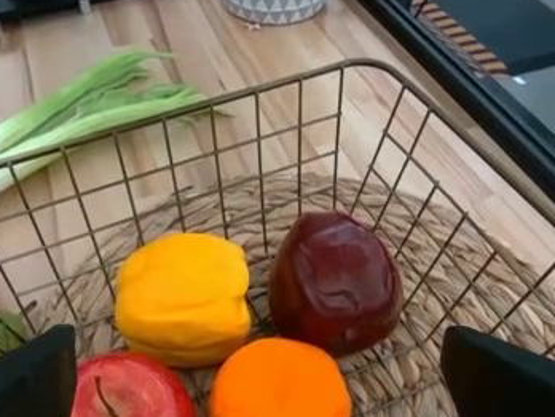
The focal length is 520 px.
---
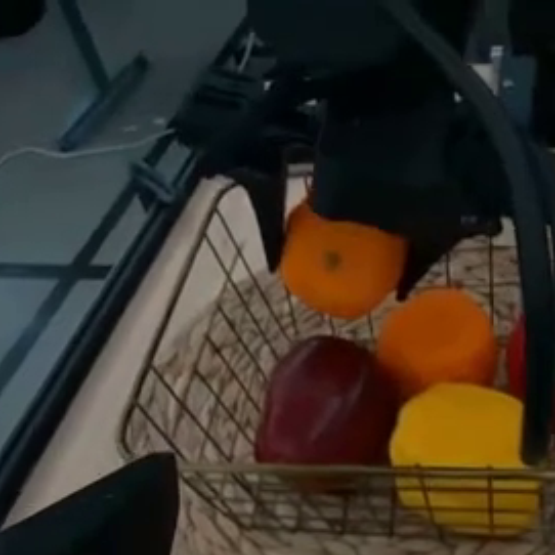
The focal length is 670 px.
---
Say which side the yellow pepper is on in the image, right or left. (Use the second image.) Right
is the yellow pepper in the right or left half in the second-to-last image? Left
